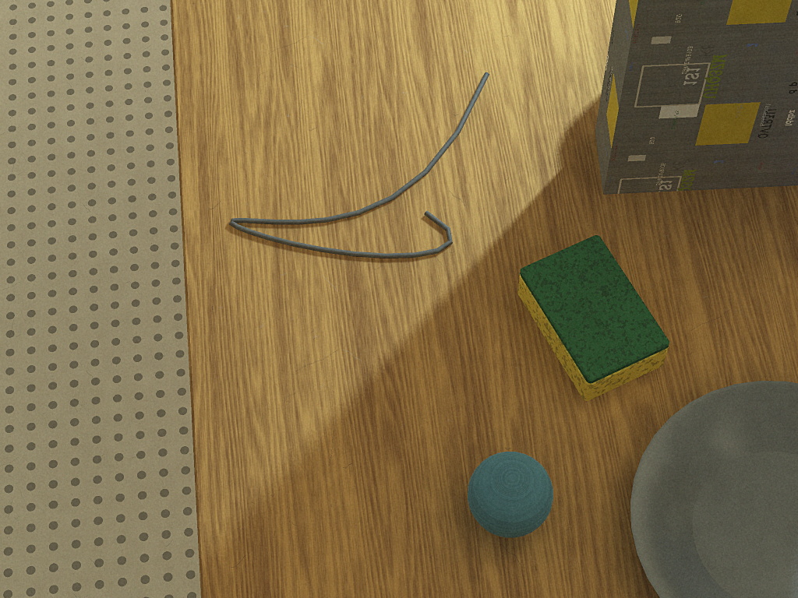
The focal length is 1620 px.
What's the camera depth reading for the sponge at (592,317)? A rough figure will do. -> Around 113 cm.
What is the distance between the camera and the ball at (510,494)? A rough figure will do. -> About 104 cm.
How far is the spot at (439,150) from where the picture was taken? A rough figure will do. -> 124 cm or so.
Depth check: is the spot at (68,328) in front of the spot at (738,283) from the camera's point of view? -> no
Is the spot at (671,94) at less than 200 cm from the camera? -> yes
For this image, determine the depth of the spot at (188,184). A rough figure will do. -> Looks like 123 cm.
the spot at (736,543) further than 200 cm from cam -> no
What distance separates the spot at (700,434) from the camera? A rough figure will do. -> About 111 cm from the camera.
